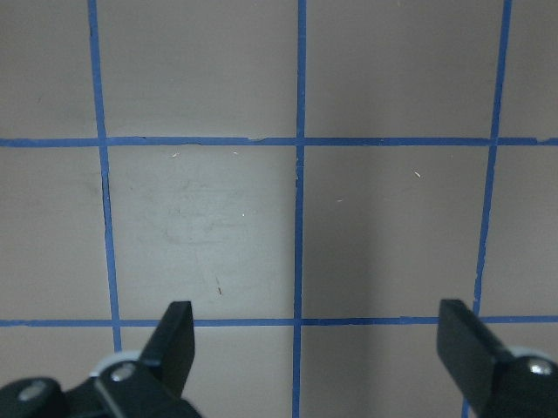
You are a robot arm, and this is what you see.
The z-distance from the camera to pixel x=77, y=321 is fifty-three centimetres.
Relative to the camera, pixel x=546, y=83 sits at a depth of forty-nine centimetres.
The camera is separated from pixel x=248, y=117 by forty-nine centimetres.
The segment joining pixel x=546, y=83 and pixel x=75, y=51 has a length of fifty-six centimetres.
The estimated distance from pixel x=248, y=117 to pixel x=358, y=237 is twenty centimetres.
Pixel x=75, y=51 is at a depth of forty-seven centimetres.
